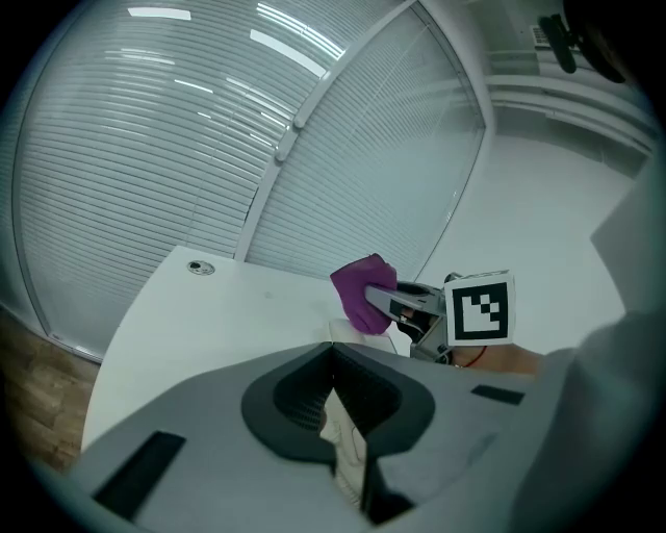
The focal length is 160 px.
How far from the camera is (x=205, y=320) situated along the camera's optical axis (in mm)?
229

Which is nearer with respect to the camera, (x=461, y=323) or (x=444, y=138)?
(x=461, y=323)

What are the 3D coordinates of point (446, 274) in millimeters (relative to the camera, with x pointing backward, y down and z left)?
(-938, 66, -752)

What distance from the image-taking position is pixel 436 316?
0.160m

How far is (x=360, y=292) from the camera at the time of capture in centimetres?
25.4

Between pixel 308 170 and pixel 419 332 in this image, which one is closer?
pixel 419 332

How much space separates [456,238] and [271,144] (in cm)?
116.9

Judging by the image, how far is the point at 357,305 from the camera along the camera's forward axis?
258 mm

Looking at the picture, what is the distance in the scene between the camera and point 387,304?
20.8 centimetres

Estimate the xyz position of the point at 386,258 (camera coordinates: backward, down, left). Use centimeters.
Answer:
(-83.8, -3.3, -27.6)

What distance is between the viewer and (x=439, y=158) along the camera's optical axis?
67.6 cm

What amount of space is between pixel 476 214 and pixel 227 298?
1371 mm

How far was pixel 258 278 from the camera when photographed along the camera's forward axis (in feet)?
1.441

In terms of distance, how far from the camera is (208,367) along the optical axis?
6.48 inches

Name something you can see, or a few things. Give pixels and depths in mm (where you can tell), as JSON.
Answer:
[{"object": "cloth", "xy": [359, 289], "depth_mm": 254}, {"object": "phone", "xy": [349, 331]}]

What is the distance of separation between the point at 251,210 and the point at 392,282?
43.3cm

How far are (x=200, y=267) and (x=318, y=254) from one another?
41.0 cm
